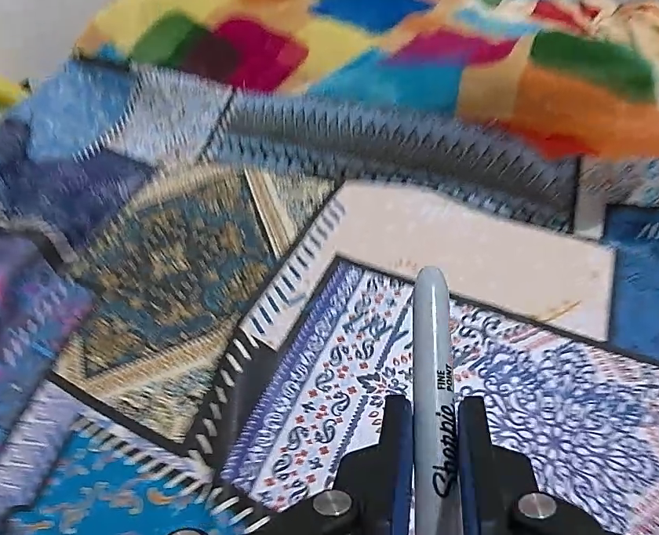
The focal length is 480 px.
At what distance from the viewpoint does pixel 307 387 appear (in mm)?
273

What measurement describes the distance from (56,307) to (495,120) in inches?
16.06

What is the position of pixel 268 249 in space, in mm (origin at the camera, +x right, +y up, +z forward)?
(-44, 13, 343)

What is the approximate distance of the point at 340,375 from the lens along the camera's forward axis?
277mm

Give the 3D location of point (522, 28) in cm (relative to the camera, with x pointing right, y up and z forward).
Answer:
(27.1, 36.8, 62.2)

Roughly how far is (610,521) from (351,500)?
8.31 inches

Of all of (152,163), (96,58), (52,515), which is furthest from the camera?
(96,58)

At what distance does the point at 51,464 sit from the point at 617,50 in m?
0.63

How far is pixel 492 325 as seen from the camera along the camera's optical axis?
0.29m

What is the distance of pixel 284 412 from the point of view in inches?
10.36

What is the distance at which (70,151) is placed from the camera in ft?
1.75

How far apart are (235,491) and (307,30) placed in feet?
1.79

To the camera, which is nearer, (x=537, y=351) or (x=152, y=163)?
(x=537, y=351)

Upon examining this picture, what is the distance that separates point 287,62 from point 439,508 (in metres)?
0.56

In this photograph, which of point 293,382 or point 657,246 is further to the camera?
point 657,246

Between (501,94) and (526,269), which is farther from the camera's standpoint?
(501,94)

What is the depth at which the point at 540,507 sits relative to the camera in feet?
0.23

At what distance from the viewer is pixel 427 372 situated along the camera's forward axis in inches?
4.86

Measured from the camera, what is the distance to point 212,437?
254mm

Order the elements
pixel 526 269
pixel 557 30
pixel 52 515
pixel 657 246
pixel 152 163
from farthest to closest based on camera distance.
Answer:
pixel 152 163, pixel 557 30, pixel 657 246, pixel 526 269, pixel 52 515

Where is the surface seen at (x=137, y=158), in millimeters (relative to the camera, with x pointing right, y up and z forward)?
(-238, 131, 546)

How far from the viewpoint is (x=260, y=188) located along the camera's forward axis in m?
0.40

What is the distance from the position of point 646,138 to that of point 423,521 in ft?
1.41
